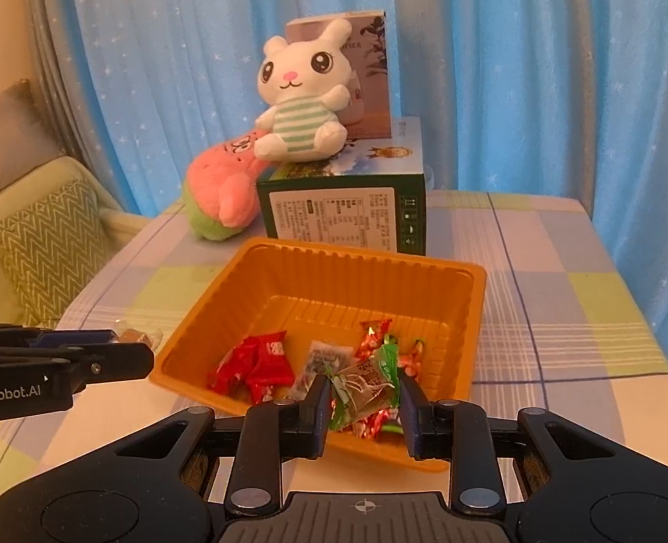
The distance between the lens and point (x=488, y=145) is 70.2 centimetres.
Point (x=184, y=84) has a depth from the camera of 90.8 centimetres.
As for point (x=516, y=36) and point (x=225, y=98), the farther away is point (x=225, y=98).
Comparing point (x=162, y=148) with point (x=580, y=184), the object at greater depth is point (x=162, y=148).
The picture puts point (x=325, y=175) at a depth of 44.6 centimetres.
Between point (x=325, y=175) and point (x=516, y=36), the distance is 46.8 centimetres.
